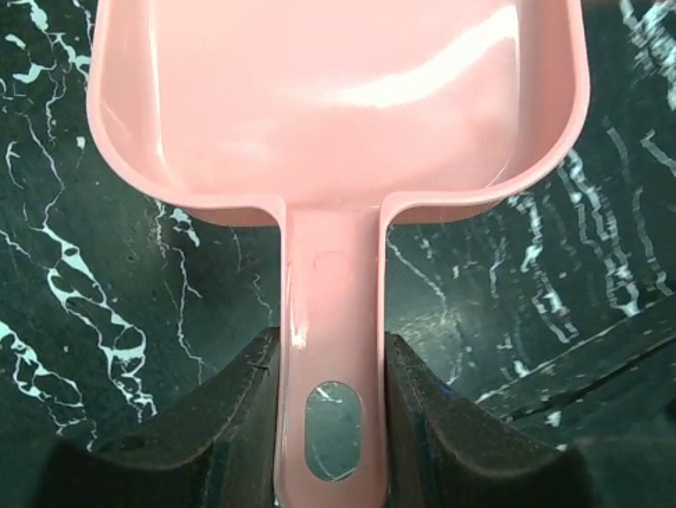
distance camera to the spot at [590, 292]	41cm
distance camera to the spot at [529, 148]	16cm
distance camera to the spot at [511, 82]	17cm
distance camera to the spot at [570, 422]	40cm
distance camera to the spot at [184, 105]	18cm
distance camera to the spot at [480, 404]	38cm
